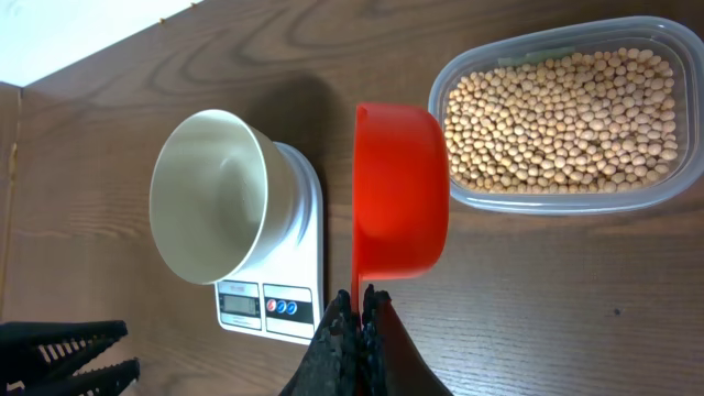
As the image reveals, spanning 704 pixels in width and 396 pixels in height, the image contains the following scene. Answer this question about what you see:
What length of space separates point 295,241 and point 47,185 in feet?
2.20

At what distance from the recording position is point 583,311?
0.27 meters

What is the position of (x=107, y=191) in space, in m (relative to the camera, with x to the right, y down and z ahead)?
(-0.419, -0.008, 0.614)

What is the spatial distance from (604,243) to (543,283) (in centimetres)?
5.3

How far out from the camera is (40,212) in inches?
28.95

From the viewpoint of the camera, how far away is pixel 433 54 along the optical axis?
1.136ft

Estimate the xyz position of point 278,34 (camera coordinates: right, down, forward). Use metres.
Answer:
(-0.088, -0.203, 0.446)

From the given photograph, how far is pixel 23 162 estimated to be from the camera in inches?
31.22

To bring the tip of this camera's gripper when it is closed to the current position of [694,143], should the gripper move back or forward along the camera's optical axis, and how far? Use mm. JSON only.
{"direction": "forward", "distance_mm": 102}

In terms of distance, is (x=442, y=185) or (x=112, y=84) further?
(x=112, y=84)

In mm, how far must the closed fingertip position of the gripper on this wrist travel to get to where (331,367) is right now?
29

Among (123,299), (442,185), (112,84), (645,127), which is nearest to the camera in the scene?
(442,185)

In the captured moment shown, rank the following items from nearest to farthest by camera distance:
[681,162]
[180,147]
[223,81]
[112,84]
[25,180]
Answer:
[681,162] < [180,147] < [223,81] < [112,84] < [25,180]

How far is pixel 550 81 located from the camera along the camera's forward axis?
0.25 m

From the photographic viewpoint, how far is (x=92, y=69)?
0.68 metres

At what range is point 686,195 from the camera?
24.7cm

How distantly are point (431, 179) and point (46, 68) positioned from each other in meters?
0.96

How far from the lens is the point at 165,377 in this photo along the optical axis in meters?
0.50

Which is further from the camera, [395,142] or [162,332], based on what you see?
[162,332]

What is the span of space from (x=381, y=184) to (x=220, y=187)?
1.165 ft

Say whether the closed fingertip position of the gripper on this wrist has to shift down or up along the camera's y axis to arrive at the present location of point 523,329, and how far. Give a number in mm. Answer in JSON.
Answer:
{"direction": "down", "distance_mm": 74}

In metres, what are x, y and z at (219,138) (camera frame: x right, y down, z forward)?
(-0.138, -0.062, 0.381)

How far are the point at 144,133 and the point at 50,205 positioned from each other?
0.33 metres

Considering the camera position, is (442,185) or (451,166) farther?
(451,166)

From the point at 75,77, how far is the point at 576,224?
88.3cm

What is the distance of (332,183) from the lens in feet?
1.28

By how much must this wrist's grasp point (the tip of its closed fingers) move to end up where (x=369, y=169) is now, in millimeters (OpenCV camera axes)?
(6, -42, 5)
